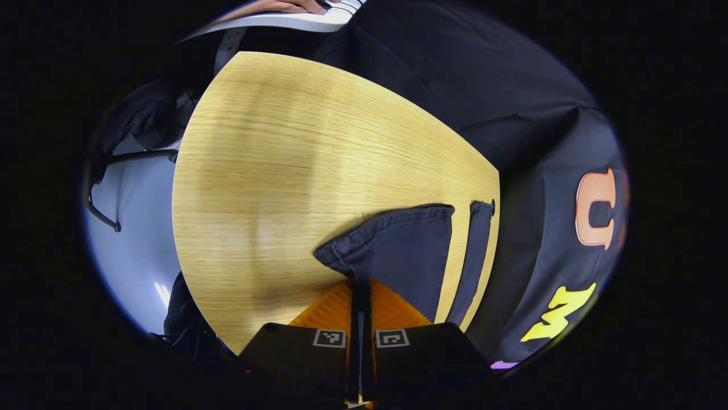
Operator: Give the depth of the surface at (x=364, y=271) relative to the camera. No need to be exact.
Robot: 0.15 metres
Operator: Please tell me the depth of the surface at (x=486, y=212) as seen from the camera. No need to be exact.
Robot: 0.37 metres
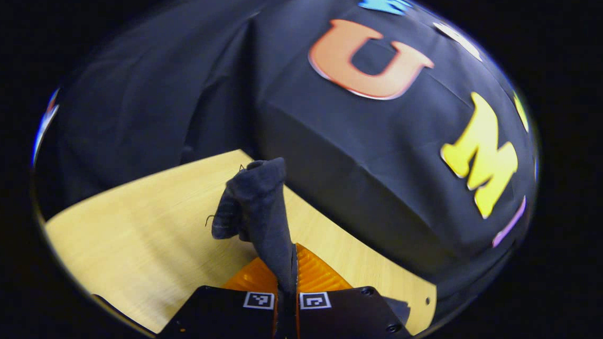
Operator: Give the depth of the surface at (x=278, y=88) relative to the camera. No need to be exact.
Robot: 0.42 metres
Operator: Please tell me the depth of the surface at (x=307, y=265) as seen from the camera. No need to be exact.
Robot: 0.10 metres
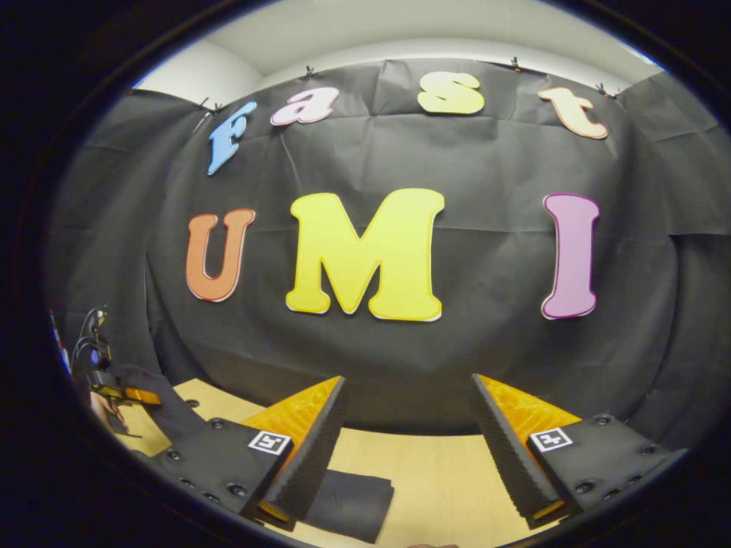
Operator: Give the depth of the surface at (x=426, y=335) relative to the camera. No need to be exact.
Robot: 0.47 metres
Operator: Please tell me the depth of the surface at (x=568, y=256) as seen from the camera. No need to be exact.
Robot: 0.39 metres
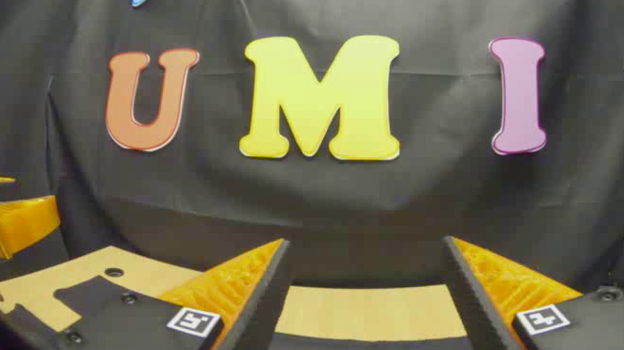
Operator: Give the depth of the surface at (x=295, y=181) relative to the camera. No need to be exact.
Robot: 0.64 metres
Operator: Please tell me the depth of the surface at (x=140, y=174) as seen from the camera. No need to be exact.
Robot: 0.71 metres
